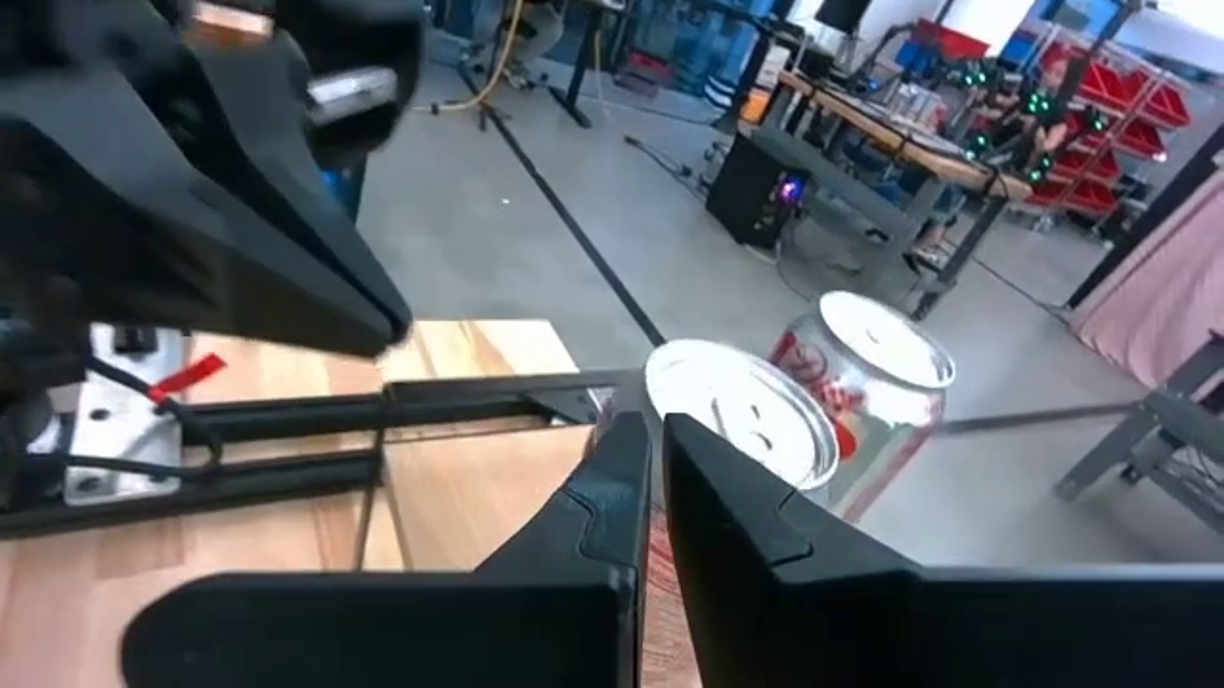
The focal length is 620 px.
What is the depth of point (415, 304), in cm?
196.5
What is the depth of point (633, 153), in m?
3.984
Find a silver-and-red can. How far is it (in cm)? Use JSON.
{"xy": [869, 364], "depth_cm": 21.2}
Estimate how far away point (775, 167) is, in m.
3.125
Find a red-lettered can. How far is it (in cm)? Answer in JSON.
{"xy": [702, 381], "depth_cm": 16.8}
